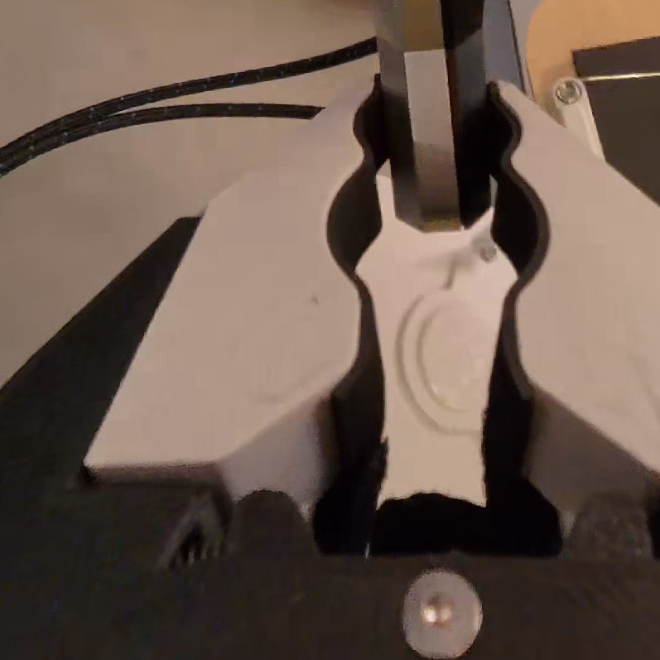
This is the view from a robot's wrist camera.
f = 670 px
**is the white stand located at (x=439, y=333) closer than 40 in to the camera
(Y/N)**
Y

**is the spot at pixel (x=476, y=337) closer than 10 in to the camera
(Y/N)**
N

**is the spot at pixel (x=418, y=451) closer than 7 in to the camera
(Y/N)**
N

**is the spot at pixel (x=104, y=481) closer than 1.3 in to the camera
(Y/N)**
N

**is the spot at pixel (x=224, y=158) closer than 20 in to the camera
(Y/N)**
Y

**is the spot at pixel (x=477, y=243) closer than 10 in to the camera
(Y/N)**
N

